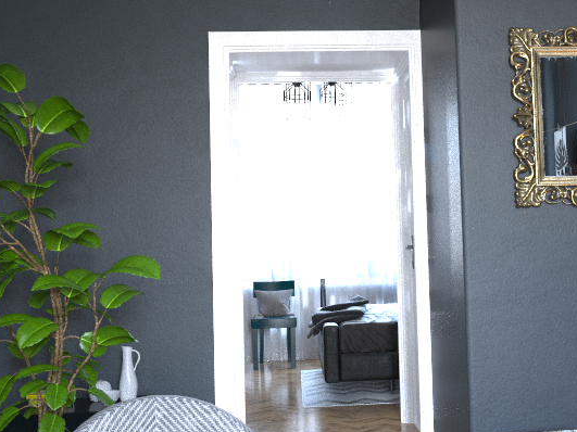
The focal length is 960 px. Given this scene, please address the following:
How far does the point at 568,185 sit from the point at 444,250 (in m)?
0.75

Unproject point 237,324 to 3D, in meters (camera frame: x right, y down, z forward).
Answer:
(-0.31, 0.67, 6.06)

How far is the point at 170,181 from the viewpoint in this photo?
517 centimetres

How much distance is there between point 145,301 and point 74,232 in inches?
51.4

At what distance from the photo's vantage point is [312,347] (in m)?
9.64

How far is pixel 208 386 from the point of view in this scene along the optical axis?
5.13 m

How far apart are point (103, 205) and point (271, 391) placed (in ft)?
9.81

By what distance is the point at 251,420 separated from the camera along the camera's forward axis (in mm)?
6397

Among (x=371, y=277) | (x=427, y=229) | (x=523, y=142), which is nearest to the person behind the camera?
(x=523, y=142)

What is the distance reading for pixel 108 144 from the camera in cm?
518

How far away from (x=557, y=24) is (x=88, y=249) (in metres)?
2.66

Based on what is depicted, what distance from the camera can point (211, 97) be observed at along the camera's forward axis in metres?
5.15

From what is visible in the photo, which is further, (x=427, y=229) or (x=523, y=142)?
(x=427, y=229)

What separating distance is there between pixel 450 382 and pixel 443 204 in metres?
0.83

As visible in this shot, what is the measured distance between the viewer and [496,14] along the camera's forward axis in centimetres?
404

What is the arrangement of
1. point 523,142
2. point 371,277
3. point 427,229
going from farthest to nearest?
point 371,277
point 427,229
point 523,142

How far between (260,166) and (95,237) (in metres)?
5.46

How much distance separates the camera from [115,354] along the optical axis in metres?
5.15

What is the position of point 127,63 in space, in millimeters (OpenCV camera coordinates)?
(-846, -811, 5193)

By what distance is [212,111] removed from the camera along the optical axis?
515 cm

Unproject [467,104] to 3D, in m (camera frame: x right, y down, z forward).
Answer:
(0.76, -0.47, 4.03)

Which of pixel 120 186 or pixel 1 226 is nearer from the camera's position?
pixel 1 226

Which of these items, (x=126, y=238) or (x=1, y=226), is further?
(x=126, y=238)
